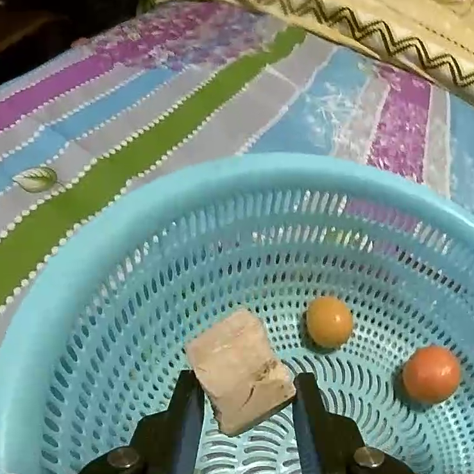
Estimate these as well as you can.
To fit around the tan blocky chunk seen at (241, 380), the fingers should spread 1 in.
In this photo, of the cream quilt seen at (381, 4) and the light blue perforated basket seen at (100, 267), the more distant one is the cream quilt.
